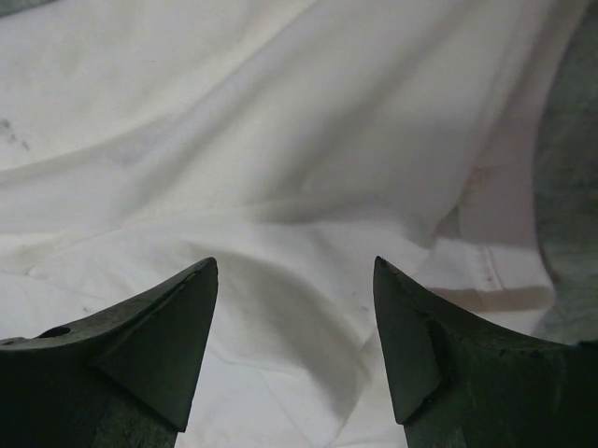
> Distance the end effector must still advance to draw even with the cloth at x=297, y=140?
46 millimeters more.
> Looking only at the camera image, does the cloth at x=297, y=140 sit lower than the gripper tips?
Nope.
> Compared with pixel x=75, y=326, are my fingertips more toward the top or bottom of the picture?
The fingertips are nearer the top of the picture than pixel x=75, y=326.
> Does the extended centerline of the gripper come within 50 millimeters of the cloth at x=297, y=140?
Yep
